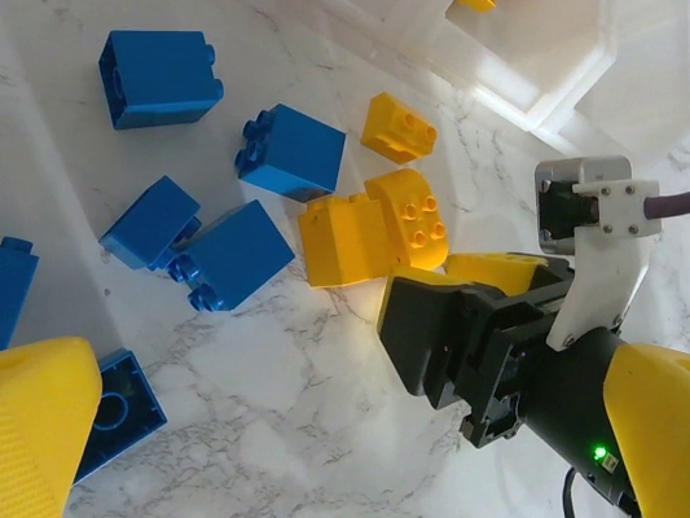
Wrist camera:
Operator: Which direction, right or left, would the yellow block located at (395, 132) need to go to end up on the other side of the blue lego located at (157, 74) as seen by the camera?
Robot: left
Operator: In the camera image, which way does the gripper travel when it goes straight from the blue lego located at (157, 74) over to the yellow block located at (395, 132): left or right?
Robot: right
